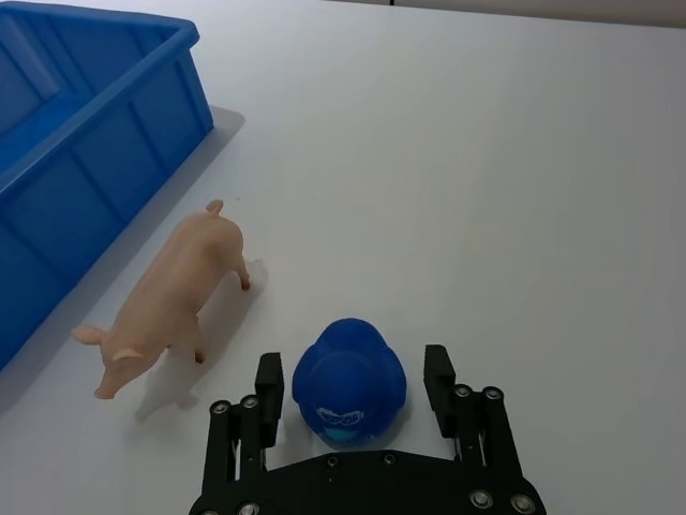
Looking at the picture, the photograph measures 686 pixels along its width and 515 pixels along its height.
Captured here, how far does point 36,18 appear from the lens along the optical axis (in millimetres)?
304

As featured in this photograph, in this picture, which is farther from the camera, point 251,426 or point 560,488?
point 560,488

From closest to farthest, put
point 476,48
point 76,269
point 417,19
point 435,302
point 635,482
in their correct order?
point 635,482
point 435,302
point 76,269
point 476,48
point 417,19

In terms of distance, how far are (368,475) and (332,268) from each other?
135 millimetres

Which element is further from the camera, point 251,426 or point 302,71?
point 302,71

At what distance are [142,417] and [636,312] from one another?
0.773ft

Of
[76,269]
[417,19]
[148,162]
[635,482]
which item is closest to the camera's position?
[635,482]

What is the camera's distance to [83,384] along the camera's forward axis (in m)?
0.201

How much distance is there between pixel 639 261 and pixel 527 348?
0.272ft

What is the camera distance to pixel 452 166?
274 millimetres

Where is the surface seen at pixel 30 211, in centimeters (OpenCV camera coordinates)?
(-14.7, -2.2, 19.9)

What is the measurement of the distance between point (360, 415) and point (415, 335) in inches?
2.34

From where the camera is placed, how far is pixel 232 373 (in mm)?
198

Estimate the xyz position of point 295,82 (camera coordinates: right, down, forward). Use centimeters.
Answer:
(-3.8, -14.8, 35.3)

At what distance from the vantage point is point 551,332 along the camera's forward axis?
0.650ft

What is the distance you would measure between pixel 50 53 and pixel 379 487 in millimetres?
390

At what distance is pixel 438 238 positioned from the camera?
239 millimetres

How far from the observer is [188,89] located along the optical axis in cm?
28.0

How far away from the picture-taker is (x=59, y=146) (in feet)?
0.657

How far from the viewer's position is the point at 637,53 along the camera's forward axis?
33.1 centimetres

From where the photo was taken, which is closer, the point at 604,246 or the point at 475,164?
the point at 604,246

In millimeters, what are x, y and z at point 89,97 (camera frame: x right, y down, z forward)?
(-210, -135, 349)

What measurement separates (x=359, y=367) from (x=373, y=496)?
59 millimetres
